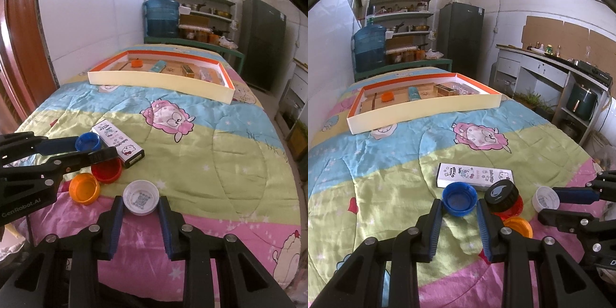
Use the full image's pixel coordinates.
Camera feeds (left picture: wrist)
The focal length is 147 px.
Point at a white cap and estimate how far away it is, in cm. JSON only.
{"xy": [141, 198], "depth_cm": 12.1}
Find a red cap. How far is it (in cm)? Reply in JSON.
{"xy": [106, 170], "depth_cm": 14.3}
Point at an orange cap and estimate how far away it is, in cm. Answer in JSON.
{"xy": [84, 188], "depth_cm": 13.6}
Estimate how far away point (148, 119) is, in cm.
19.7
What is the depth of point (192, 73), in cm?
26.3
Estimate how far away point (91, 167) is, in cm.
14.1
